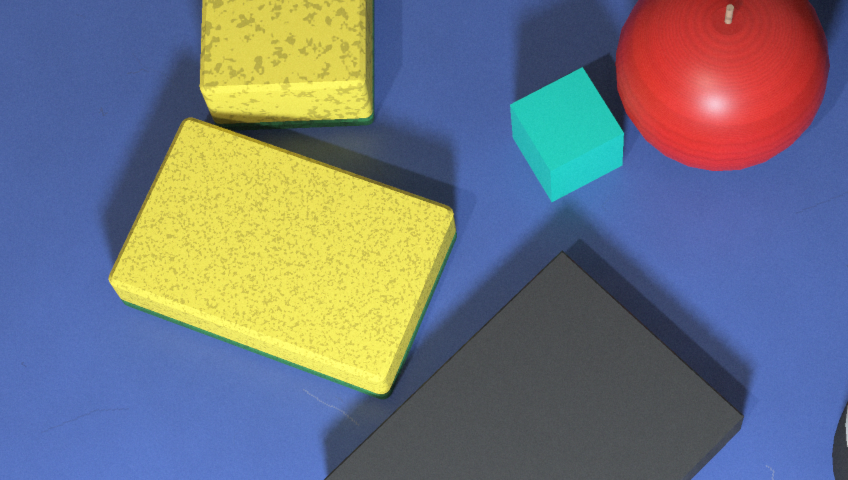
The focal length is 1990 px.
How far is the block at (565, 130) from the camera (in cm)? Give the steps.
True size ~ 4.1 cm
Edges: (543, 87), (591, 180)
Size in the image = sqrt((591 - 543)**2 + (180 - 87)**2) = 105 px
Depth = focal length * true size / size in the image = 1990 * 4.1 / 105 = 77.7 cm
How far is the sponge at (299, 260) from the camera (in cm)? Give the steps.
True size ~ 11.2 cm
Edges: (144, 203), (427, 307)
Size in the image = sqrt((427 - 144)**2 + (307 - 203)**2) = 302 px
Depth = focal length * true size / size in the image = 1990 * 11.2 / 302 = 73.8 cm
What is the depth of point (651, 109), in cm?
70.5
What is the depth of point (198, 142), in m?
0.741
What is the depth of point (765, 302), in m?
0.729
